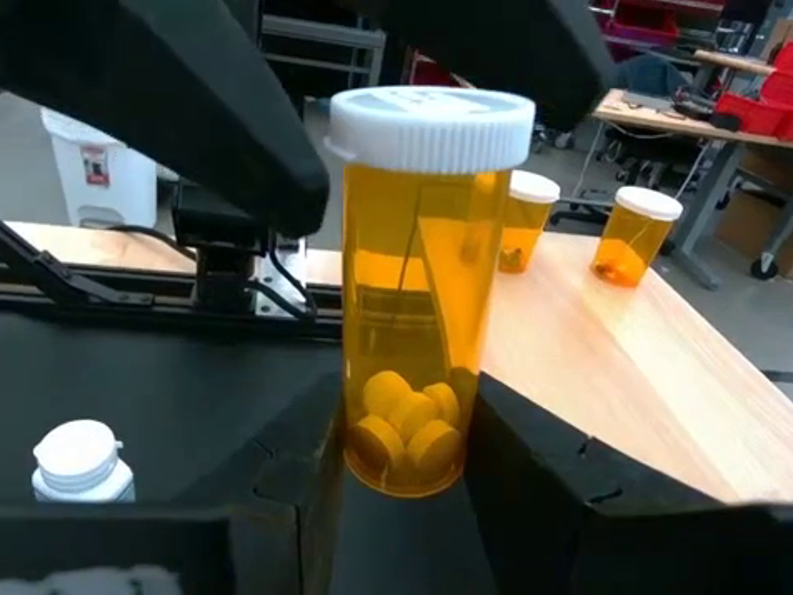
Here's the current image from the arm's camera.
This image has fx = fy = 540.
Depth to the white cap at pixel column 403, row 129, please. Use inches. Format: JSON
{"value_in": 2.5}
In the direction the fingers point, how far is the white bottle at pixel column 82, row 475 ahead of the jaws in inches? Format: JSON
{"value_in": 5.5}
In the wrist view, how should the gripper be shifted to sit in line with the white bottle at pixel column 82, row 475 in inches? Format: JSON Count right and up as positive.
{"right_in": -6.0, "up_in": -5.4}
